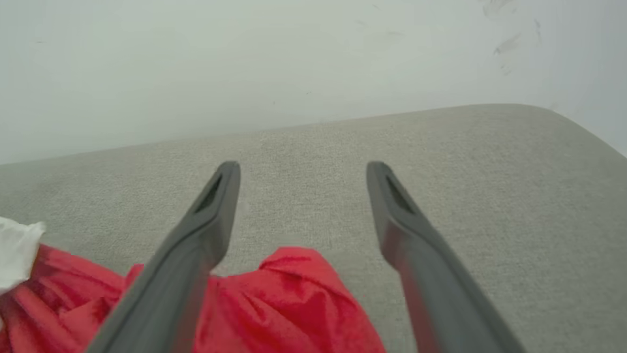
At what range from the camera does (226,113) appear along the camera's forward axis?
637 millimetres

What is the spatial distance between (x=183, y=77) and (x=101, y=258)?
1.336ft

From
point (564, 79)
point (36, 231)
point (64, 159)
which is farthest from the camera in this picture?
point (564, 79)

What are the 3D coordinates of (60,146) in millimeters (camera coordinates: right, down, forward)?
(-569, -66, 676)

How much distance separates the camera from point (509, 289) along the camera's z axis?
0.23 metres

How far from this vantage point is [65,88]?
597 mm

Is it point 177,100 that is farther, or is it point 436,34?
point 177,100

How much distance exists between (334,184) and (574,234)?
207mm

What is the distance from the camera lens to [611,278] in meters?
0.23

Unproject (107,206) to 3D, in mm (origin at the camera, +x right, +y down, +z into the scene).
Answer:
(-233, 34, 350)

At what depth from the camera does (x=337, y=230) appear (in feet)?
0.94

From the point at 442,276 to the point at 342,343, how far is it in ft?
0.49

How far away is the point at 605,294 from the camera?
0.22m

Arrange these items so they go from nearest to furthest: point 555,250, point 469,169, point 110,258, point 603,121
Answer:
point 555,250
point 110,258
point 469,169
point 603,121

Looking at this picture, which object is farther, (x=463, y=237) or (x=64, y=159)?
(x=64, y=159)

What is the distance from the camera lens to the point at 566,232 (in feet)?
0.87

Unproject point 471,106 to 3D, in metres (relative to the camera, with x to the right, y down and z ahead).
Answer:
(0.235, -0.106, 0.474)

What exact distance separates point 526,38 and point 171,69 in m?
0.66

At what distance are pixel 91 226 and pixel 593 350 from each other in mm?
427

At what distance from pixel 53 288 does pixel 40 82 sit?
0.58 m

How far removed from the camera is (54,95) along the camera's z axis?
23.81 inches

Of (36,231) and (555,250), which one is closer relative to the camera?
(36,231)

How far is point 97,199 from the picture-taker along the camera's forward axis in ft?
1.19
